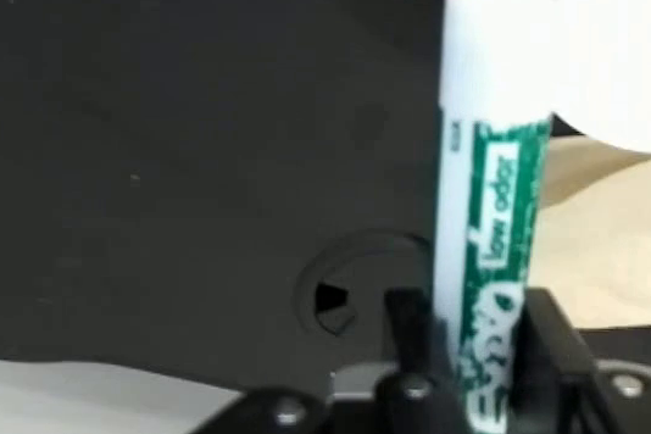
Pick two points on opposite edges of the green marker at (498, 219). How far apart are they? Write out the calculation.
Actual span ≈ 1.6 cm
Endpoints: (436, 217), (535, 221)
Apparent span = √((535 - 436)² + (221 - 217)²) = 99 px
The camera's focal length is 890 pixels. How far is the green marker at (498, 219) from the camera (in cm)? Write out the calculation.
Depth = focal length × actual span / apparent span = 890 × 1.6 / 99 = 14.4 cm
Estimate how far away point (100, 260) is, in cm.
37.3
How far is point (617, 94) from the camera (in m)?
0.284
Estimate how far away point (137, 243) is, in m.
0.369
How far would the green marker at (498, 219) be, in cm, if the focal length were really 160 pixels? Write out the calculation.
Depth = focal length × actual span / apparent span = 160 × 1.6 / 99 = 2.6 cm
